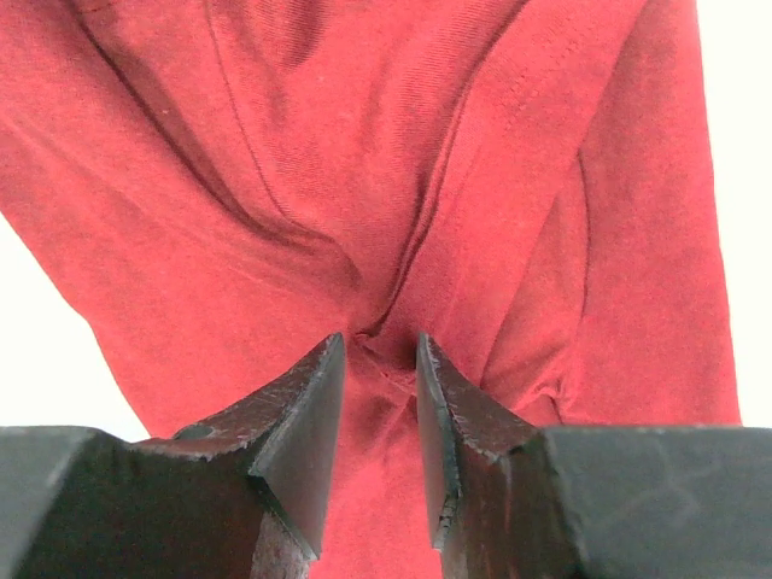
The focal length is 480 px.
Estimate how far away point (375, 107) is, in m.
0.151
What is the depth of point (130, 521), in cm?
3.8
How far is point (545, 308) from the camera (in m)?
0.183
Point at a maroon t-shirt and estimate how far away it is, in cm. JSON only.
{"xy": [245, 180], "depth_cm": 15.4}
